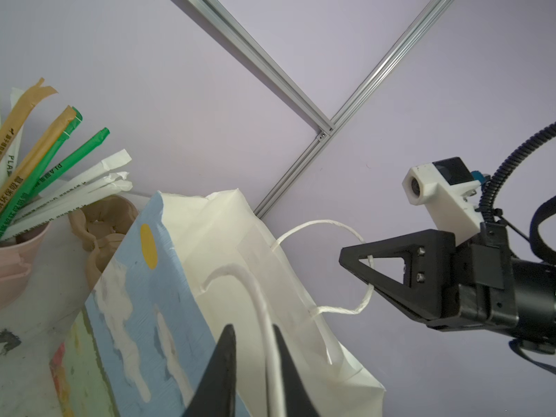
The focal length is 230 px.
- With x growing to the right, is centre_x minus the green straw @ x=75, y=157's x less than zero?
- no
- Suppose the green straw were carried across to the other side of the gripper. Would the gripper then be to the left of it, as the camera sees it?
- yes
